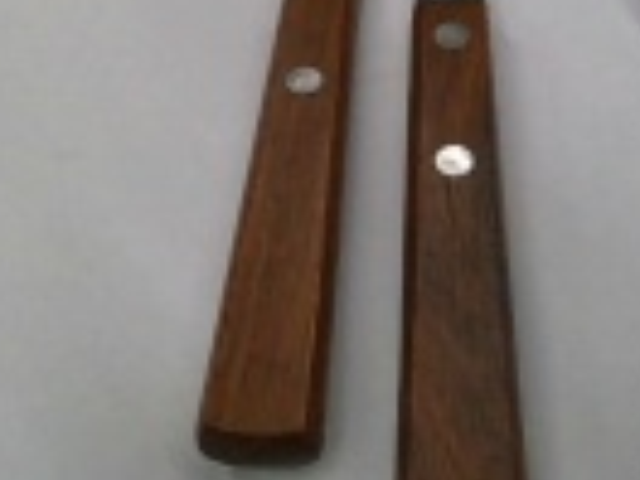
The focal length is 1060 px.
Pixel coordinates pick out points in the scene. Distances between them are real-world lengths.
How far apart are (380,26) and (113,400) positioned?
81 millimetres

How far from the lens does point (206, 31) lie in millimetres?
189

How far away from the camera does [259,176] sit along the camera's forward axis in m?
0.157

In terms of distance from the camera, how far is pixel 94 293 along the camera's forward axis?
0.523 ft

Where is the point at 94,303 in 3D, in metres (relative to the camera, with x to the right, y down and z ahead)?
(-0.034, 0.009, 0.159)

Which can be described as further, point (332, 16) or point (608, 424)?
point (332, 16)

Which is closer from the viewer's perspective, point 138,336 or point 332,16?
point 138,336

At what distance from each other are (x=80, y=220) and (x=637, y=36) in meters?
0.100

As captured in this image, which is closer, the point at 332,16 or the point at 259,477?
the point at 259,477

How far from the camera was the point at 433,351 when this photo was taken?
0.140 m

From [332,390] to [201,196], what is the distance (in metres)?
0.040

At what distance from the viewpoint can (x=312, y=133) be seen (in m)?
0.161

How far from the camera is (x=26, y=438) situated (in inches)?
5.80

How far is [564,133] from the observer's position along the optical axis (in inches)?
6.71

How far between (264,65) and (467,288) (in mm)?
61

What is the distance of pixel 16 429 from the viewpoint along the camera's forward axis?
14.8 centimetres

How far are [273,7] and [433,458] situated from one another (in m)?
0.094

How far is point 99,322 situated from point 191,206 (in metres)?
0.024

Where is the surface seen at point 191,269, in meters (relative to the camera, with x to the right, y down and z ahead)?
(-0.020, 0.004, 0.161)

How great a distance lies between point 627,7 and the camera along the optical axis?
0.610 feet

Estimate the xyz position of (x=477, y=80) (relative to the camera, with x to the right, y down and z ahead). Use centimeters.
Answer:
(2.5, -2.6, 16.7)
